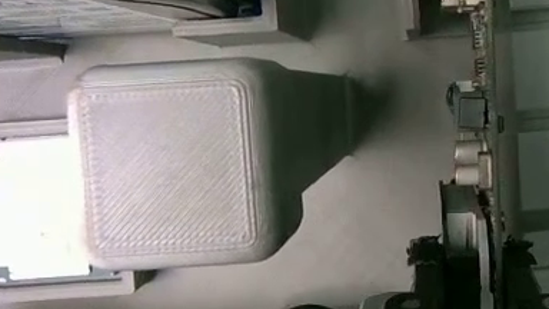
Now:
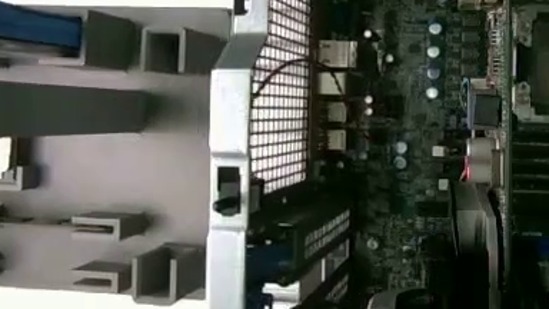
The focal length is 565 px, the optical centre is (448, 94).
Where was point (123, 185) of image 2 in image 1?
[335, 255]
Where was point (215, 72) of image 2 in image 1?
out of view
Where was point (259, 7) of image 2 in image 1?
out of view
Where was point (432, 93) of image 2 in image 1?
out of view
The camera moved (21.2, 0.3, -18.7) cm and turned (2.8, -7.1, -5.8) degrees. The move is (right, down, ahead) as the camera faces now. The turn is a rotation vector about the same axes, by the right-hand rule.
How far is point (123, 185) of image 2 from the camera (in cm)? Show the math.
Match in image 1: (335, 255)
Lens distortion: small
With the camera's turn undone = (335, 255) rotated by (-2.8, 7.1, 5.8) degrees = (388, 273)
Disparity in x = 388 - 123 = 265 px
Pixels from centre = 388 - 448 = -60 px
Depth = (focal length × move right - pixels from centre × move ahead) / disparity = (565 × 21.2 - (-60) × (-18.7)) / 265 = (11978 - 1122) / 265 = 10856 / 265 = 41.0 cm
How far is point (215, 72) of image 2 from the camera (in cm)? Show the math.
Match in image 1: out of view, so can't triangulate
Depth by eye ≈ 22.6 cm
